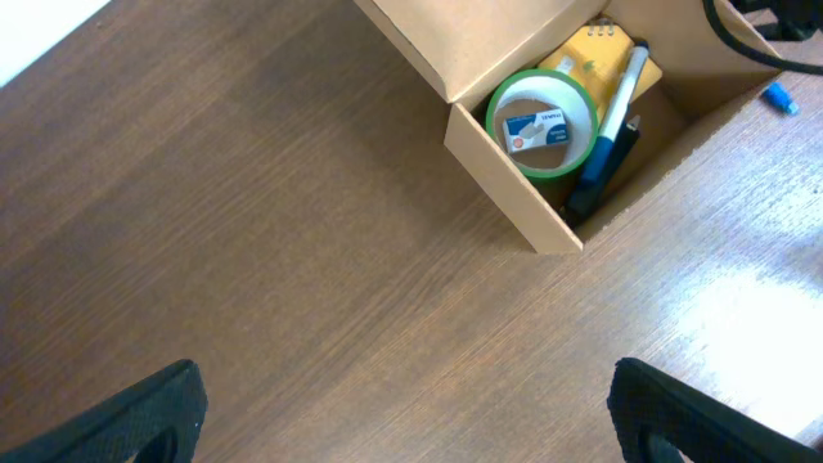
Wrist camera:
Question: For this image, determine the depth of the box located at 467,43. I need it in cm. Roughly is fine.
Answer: 29 cm

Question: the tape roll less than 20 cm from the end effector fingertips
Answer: nope

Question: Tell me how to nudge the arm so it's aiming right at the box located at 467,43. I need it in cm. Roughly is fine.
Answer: 4 cm right and 6 cm up

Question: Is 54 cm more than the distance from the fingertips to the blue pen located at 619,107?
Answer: yep

